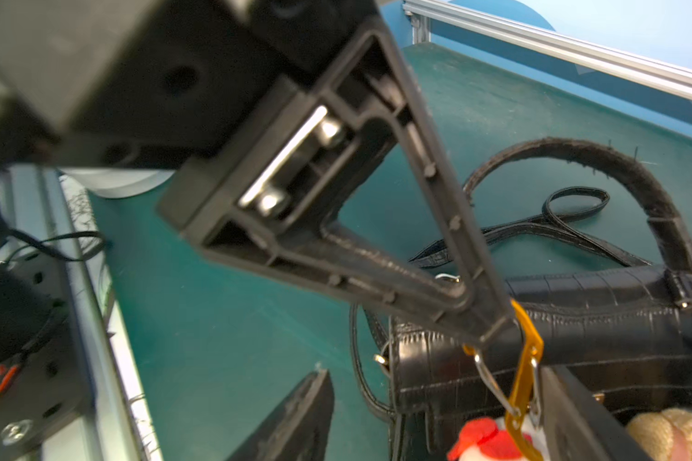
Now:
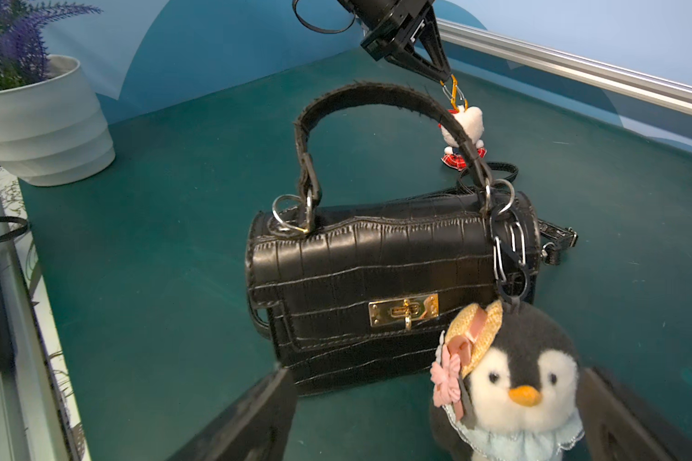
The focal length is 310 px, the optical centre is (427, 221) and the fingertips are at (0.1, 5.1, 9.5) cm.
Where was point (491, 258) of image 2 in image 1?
[688, 362]
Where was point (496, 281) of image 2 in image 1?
out of view
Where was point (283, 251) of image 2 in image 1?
[435, 348]
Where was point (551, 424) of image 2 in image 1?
out of view
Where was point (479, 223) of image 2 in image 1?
[671, 316]
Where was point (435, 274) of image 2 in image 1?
[609, 374]
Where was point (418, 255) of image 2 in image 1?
[594, 353]
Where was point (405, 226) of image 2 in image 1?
[581, 318]
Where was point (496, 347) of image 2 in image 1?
out of view
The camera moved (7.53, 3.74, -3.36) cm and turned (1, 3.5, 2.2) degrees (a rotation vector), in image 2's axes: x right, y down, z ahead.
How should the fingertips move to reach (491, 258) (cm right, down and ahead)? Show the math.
In image 1: (688, 362)
Lens distortion: small
Corrected for the turn = (688, 362) rotated by (-1, -3.5, -2.2) degrees = (664, 352)
Shift in x = 664 - 491 = 173 px
Pixels from centre = 664 - 427 = 237 px
Depth = (focal length × move right - pixels from centre × move ahead) / shift = (310 × 7.53 - 237 × (-3.36)) / 173 = (2334.3 - (-796.32)) / 173 = 3130.62 / 173 = 18.1 cm
Right of the camera ≈ 3.8 cm
Down from the camera ≈ 2.0 cm
From the fingertips = (right, down, depth) - fingertips = (3.8, 2.0, 18.1) - (0.1, 5.1, 9.5) = (3.7, -3.1, 8.6) cm
Would closing now pinch that exact spot? no
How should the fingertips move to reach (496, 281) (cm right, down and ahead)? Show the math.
In image 1: out of view, so can't triangulate
Estimated depth ≈ 18.9 cm
Right of the camera ≈ 4.2 cm
Down from the camera ≈ 3.5 cm
From the fingertips = (right, down, depth) - fingertips = (4.2, 3.5, 18.9) - (0.1, 5.1, 9.5) = (4.1, -1.6, 9.4) cm
Would closing now pinch that exact spot? no
